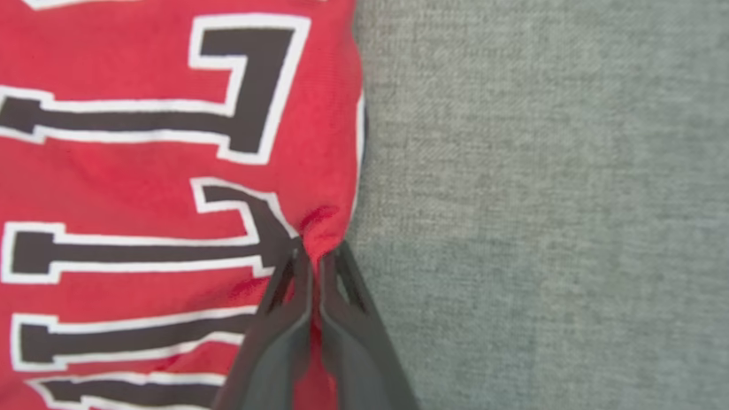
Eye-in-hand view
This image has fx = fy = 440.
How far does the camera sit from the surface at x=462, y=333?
10 cm
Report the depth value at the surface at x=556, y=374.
10 cm
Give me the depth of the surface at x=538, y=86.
10 cm
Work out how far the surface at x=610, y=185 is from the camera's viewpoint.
10 cm
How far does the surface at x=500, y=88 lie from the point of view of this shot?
10 cm
